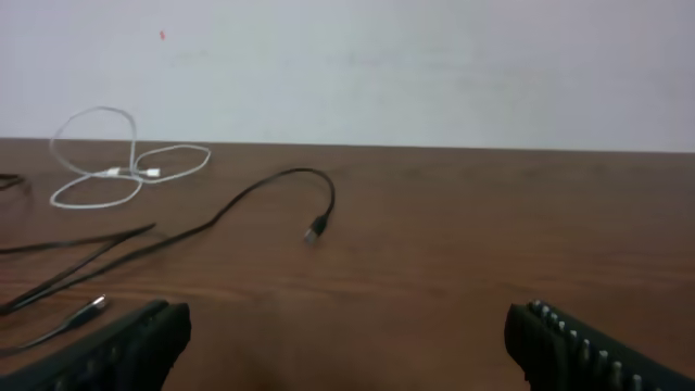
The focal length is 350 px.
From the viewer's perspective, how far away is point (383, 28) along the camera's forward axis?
536 millimetres

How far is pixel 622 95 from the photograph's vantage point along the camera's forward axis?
24.62 inches

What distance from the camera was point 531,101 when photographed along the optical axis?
2.016 feet

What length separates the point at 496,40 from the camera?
0.560 meters

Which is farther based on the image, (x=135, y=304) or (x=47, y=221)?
(x=47, y=221)

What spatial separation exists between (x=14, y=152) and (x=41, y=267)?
31.0 centimetres

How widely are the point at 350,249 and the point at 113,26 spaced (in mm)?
470

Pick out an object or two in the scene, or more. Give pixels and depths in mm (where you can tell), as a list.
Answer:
- white cable (122,172)
- wall (380,65): 562 mm

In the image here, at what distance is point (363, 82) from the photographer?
571 mm

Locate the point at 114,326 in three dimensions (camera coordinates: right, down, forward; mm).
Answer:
(-51, 28, 75)

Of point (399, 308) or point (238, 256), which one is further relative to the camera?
point (238, 256)

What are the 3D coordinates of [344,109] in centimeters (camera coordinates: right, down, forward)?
(-0.9, -14.5, 58.9)

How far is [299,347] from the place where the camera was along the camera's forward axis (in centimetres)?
27.5

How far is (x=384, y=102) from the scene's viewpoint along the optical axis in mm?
590

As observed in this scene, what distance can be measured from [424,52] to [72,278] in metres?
0.535

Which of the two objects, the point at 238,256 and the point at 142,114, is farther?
the point at 142,114

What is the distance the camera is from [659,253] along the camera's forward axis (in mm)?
412

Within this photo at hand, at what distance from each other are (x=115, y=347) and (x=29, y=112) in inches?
26.58
